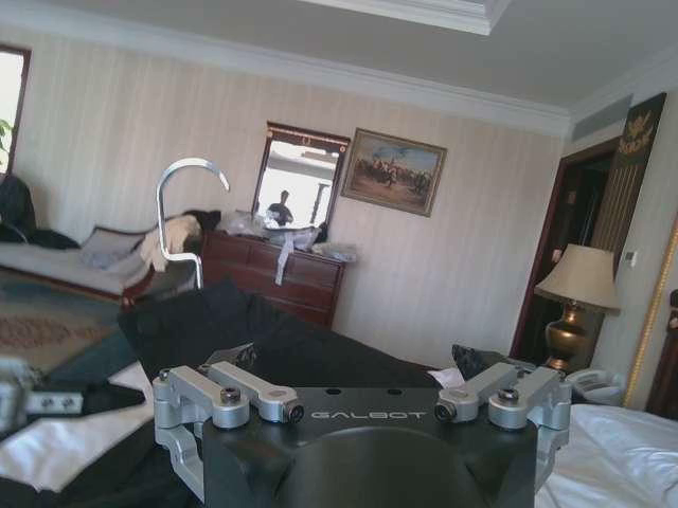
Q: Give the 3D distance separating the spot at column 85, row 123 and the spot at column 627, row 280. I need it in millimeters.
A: Around 4521 mm
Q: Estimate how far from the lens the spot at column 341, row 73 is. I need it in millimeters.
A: Around 3656 mm
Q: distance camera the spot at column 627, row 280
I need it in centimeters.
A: Around 228.8 cm
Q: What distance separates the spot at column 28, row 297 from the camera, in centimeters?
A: Around 336.0 cm
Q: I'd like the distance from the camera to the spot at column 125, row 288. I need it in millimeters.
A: Around 3128 mm
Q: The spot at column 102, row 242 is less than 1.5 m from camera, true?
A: No
